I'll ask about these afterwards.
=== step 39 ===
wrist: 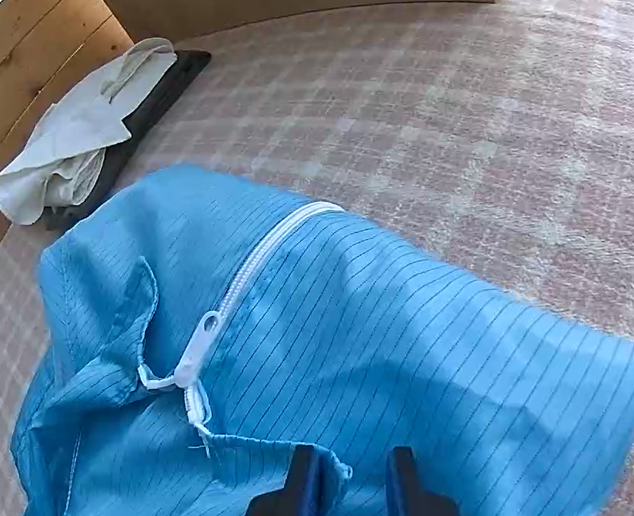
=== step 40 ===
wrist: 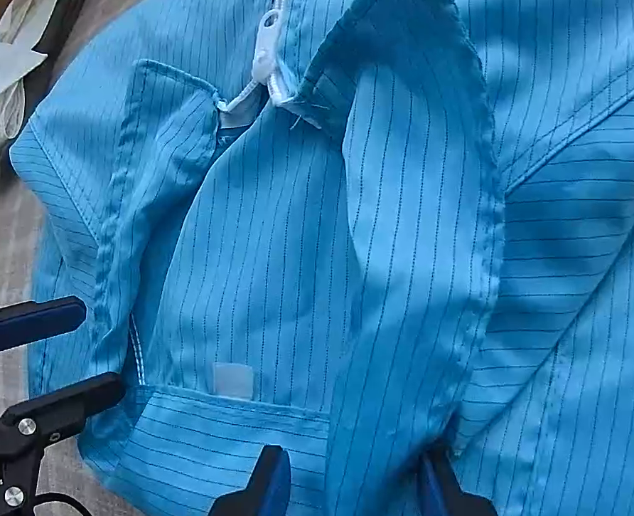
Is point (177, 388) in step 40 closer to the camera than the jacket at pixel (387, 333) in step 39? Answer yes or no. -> No
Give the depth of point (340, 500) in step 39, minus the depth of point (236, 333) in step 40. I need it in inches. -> -1.4
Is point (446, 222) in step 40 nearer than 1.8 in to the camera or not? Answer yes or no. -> No
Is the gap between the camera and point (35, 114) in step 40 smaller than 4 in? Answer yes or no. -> No
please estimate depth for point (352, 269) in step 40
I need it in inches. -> 5.2
